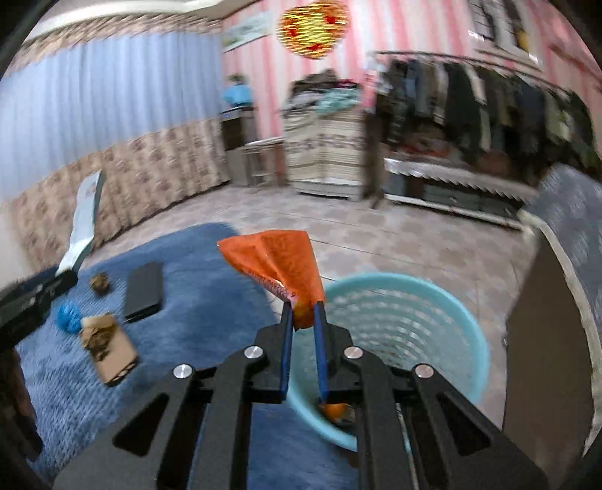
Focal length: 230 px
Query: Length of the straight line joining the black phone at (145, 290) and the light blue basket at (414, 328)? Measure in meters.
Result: ~0.453 m
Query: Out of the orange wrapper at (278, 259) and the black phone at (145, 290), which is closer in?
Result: the orange wrapper
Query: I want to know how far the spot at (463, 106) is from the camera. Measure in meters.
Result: ~1.065 m
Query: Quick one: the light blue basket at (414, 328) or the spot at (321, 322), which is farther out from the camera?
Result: the light blue basket at (414, 328)
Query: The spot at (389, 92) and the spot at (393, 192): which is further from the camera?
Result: the spot at (393, 192)
